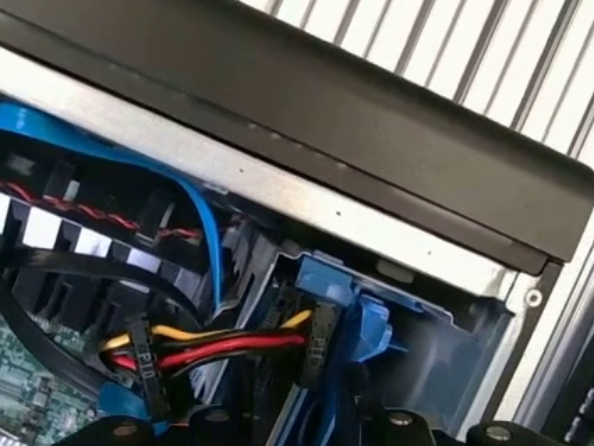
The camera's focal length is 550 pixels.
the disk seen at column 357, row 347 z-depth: 20 cm
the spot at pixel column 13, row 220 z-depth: 21 cm
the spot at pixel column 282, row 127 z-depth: 15 cm
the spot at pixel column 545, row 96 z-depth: 35 cm
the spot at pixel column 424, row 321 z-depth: 21 cm
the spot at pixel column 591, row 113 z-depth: 35 cm
